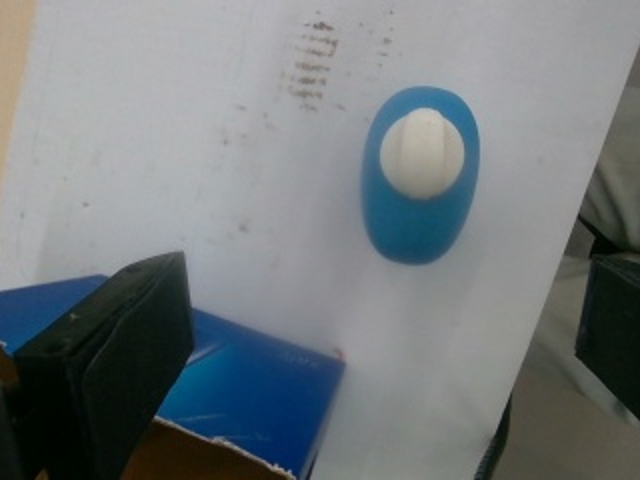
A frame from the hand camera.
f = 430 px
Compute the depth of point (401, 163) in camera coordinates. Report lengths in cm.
About 16.8 cm

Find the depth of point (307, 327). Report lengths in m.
About 0.376 m

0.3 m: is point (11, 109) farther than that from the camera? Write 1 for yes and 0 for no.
1

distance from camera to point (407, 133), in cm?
About 16.5 cm

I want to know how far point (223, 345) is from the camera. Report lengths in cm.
About 33.8 cm

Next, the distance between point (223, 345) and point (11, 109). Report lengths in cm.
About 31.0 cm

